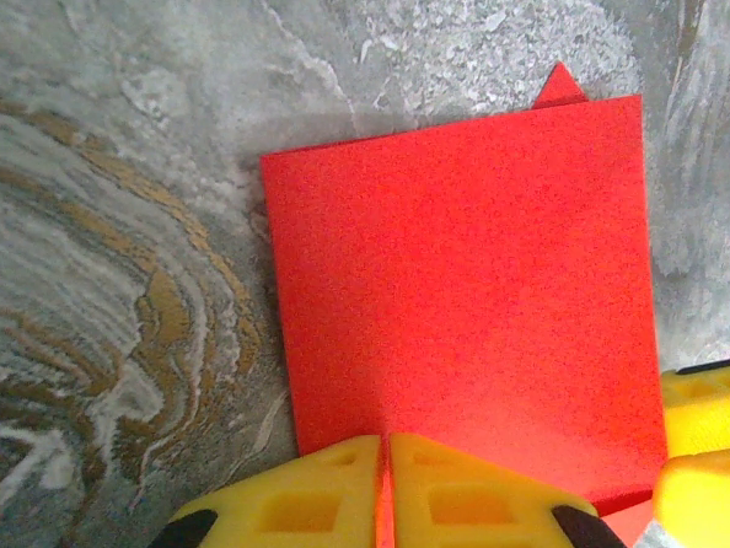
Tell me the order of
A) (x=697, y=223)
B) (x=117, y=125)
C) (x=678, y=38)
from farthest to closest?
(x=697, y=223) > (x=678, y=38) > (x=117, y=125)

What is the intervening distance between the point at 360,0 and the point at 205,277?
46 millimetres

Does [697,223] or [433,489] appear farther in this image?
[697,223]

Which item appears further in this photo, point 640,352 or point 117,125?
point 640,352

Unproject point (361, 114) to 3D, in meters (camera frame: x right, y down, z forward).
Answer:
(0.000, -0.025, 0.076)

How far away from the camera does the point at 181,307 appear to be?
0.065 m

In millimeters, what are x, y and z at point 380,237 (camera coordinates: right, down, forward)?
(3, -6, 78)

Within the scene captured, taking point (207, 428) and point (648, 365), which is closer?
point (207, 428)

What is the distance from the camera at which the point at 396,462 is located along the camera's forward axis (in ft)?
0.249

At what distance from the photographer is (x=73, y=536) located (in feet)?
0.204

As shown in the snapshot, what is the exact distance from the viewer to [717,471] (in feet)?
0.321

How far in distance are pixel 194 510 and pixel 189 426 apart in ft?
0.037

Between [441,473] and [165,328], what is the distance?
0.148ft

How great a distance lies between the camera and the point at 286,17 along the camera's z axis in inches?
2.57

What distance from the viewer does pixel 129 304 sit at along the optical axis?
0.061 metres

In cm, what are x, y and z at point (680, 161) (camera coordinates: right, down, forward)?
(10.2, -3.6, 15.3)

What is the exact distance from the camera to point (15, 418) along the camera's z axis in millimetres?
56

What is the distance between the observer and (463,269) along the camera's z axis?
88 mm

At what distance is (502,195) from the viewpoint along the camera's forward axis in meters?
0.090

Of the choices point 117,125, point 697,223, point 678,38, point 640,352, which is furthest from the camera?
point 697,223

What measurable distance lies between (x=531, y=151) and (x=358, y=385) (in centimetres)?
5.5

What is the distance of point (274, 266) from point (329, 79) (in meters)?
0.029

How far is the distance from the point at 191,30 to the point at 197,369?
0.044 metres
